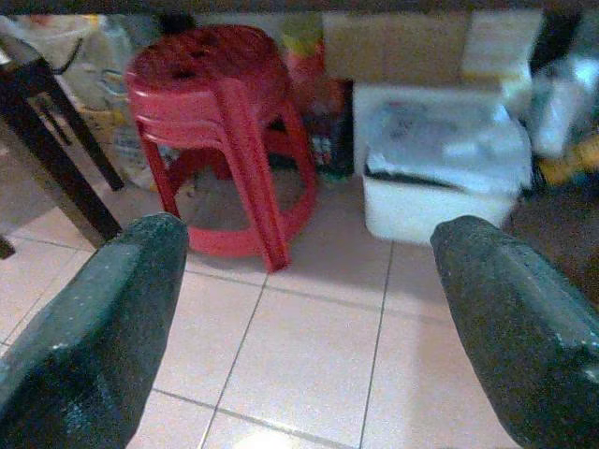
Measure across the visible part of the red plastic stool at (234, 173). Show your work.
Physical size ≈ 52.0 cm
Edge pixels: (190, 31), (259, 254)
Apparent size = √((259 − 190)² + (254 − 31)²) = 233 px
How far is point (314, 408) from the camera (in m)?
0.74
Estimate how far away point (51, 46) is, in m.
1.07
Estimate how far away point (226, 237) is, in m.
0.86
